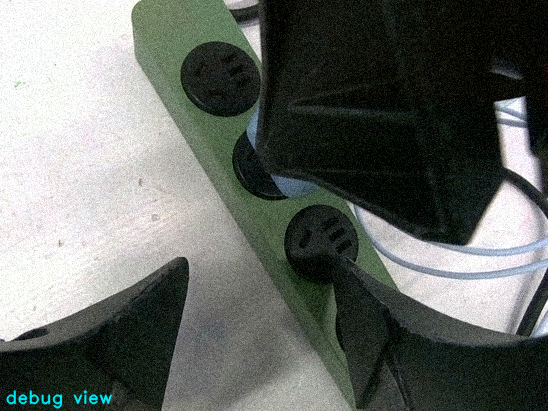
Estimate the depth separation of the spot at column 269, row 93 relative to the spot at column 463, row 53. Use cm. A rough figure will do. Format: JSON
{"estimate_cm": 4}
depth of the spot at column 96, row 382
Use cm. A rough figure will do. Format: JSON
{"estimate_cm": 7}
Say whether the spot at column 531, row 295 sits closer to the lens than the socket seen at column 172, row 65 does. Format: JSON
{"estimate": false}
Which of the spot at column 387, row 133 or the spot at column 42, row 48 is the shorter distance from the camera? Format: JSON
{"estimate": "spot at column 387, row 133"}
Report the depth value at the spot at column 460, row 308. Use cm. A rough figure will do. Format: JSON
{"estimate_cm": 21}
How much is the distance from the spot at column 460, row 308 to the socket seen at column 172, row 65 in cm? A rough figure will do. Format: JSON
{"estimate_cm": 21}
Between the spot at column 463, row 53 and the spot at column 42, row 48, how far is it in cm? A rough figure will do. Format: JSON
{"estimate_cm": 19}
